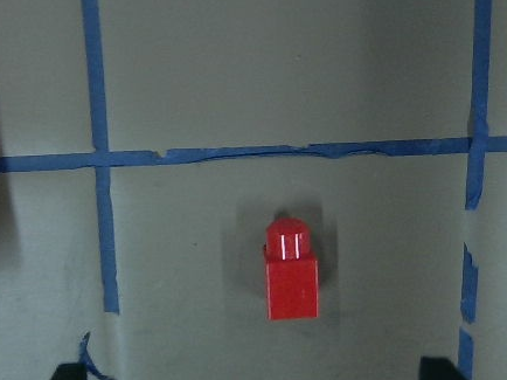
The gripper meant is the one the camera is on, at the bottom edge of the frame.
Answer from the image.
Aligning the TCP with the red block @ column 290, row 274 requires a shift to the right.
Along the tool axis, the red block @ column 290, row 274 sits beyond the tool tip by 6.4 in.
